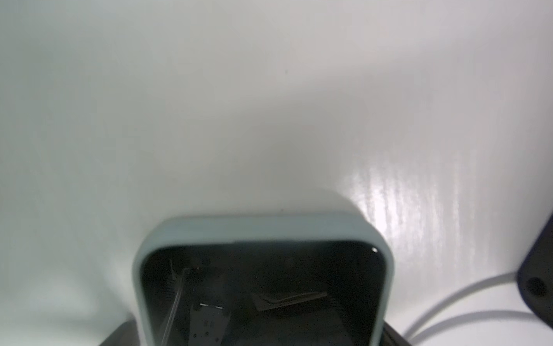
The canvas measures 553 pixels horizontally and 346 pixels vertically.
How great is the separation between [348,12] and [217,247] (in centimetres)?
6.2

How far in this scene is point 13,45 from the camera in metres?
0.054

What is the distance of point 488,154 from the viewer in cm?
7.8

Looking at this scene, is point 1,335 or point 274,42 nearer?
point 274,42

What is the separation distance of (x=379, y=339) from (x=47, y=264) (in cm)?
10.8

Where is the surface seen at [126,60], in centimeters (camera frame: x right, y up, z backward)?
(-3.5, 2.5, -5.8)

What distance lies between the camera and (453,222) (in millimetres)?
85

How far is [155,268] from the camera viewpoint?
69mm

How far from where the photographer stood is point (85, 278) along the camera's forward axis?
0.077 meters

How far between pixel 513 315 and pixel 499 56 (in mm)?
89

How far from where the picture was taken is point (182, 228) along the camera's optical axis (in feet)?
0.235

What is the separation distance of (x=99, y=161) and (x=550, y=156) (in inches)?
4.87

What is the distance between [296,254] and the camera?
73mm

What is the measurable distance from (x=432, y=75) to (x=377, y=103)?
0.045 ft

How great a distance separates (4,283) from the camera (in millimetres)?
75

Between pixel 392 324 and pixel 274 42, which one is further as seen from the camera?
pixel 392 324

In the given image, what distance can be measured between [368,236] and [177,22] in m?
0.072

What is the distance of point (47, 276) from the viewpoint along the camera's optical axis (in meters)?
0.075

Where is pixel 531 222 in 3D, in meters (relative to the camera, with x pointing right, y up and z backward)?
(0.078, -0.015, -0.088)

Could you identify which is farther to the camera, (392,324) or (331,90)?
(392,324)

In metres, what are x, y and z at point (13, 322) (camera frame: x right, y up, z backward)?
(-0.092, -0.049, -0.080)
